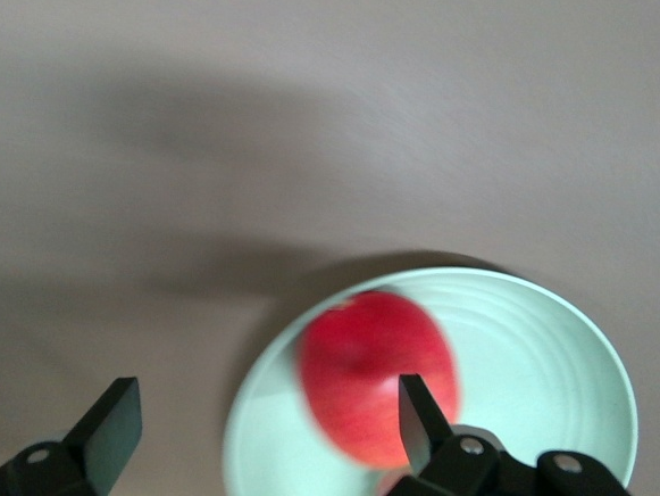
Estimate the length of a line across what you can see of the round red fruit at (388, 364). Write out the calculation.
True size ≈ 7.1 cm
Edge pixels: (322, 427), (434, 322)
Size in pixels = √((434 - 322)² + (427 - 322)²) = 154 px
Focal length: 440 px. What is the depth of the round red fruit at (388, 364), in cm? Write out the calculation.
Distance = focal length × true size / size in pixels = 440 × 7.1 / 154 = 20.3 cm
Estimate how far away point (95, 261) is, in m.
0.24
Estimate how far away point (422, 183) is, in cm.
23.2
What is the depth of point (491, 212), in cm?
23.5
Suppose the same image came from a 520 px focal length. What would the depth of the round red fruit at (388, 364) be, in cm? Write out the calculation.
Distance = focal length × true size / size in pixels = 520 × 7.1 / 154 = 24.0 cm
